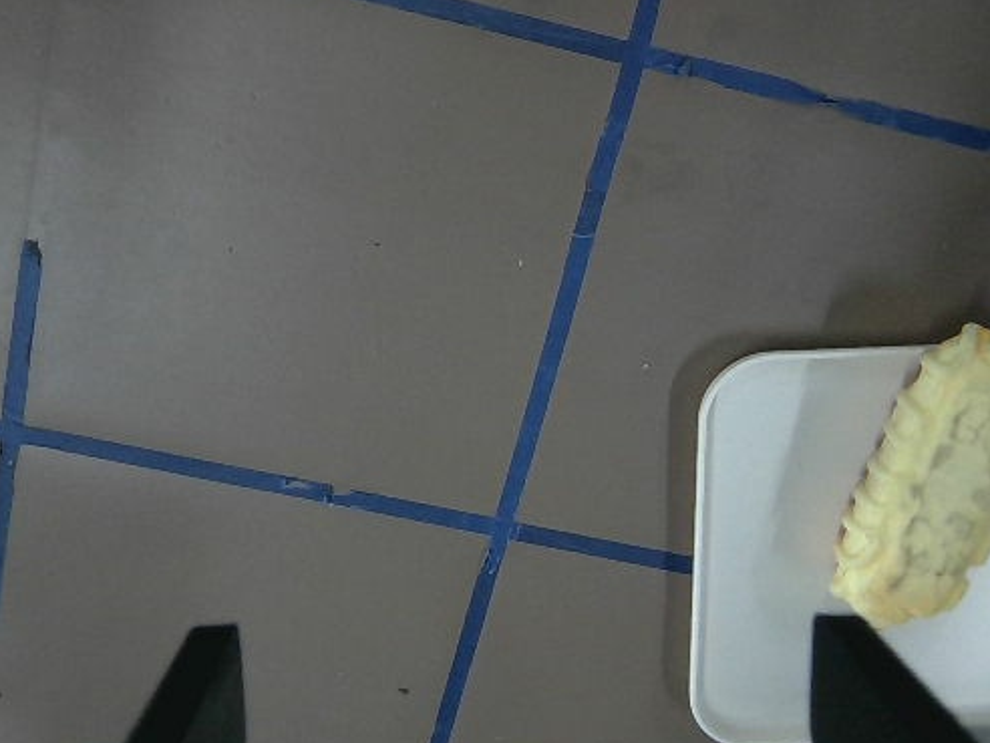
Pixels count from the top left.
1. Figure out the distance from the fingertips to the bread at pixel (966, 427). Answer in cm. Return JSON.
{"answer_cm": 34.1}
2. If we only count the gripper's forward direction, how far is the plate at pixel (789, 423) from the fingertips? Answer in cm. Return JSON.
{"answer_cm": 29.8}
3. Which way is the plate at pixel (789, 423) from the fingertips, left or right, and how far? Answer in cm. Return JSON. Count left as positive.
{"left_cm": -15.3}
